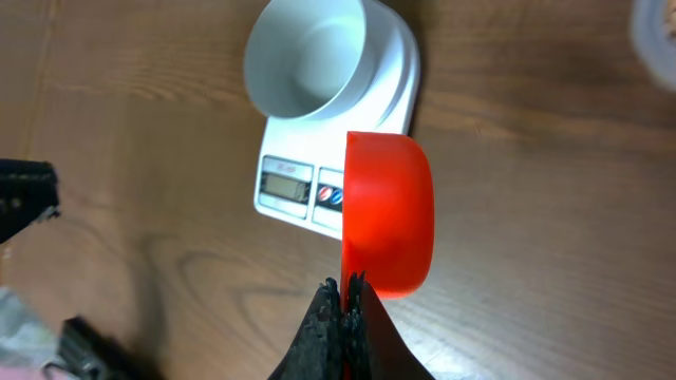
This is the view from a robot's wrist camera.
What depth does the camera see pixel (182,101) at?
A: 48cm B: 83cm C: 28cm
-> A
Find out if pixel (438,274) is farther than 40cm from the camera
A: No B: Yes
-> A
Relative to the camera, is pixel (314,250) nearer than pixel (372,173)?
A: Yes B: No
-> B
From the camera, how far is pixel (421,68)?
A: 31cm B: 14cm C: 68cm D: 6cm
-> A
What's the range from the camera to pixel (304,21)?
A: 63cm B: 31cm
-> B
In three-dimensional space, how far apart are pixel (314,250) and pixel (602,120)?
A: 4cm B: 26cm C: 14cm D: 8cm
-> B
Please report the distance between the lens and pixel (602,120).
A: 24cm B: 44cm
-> A
